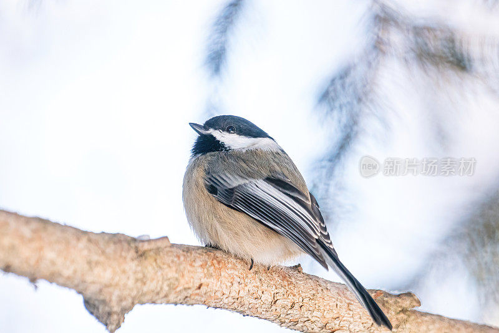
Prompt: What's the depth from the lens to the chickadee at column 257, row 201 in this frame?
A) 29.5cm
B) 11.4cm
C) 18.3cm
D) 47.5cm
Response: A

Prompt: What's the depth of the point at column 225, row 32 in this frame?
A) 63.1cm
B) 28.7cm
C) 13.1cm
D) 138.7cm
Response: B

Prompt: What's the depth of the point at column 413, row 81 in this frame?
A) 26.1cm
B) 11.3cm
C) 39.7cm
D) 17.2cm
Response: A

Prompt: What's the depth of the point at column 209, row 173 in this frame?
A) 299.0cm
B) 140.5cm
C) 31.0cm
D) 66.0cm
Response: C

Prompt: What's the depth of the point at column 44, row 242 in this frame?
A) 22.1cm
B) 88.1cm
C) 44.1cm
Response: A

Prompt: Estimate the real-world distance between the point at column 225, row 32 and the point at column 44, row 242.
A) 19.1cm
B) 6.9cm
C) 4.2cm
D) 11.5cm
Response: D

